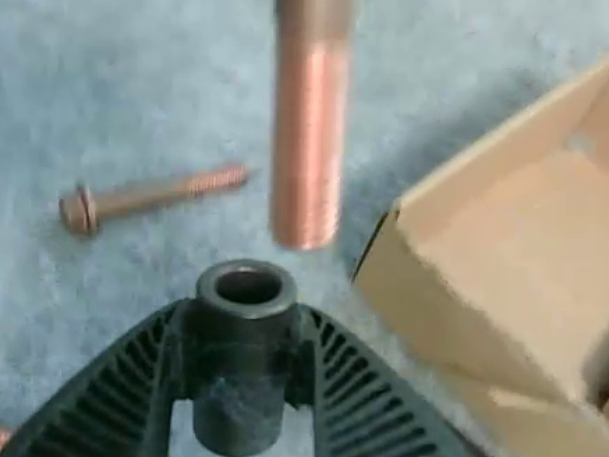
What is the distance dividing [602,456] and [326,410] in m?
0.123

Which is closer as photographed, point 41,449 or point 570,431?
point 41,449

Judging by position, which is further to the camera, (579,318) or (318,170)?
(579,318)

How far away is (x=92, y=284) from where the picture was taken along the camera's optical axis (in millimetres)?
226

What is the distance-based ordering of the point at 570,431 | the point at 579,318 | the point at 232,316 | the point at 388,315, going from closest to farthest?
the point at 232,316 < the point at 570,431 < the point at 388,315 < the point at 579,318

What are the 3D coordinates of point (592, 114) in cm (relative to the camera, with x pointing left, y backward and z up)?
(-13.7, -30.5, 5.4)

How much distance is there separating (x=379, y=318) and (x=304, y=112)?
0.519 ft

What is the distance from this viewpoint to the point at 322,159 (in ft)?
0.324

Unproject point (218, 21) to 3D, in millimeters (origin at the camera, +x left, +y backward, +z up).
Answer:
(45, -324, 109)

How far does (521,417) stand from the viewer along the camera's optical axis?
0.202 m

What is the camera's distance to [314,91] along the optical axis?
0.092 metres

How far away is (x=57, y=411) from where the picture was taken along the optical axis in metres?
0.090

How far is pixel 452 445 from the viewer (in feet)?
0.292

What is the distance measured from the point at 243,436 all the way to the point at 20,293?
133 mm

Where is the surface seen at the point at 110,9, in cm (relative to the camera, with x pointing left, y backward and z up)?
(9.8, -31.2, 11.2)

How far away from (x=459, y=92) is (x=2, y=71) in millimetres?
224

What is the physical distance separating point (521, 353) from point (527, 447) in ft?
0.136

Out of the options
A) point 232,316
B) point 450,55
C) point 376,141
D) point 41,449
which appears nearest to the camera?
point 41,449

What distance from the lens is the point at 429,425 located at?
92 mm

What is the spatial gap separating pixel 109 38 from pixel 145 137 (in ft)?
0.216

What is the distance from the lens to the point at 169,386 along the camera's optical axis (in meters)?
0.105

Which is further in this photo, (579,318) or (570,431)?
(579,318)

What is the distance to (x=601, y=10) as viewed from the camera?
1.345 feet
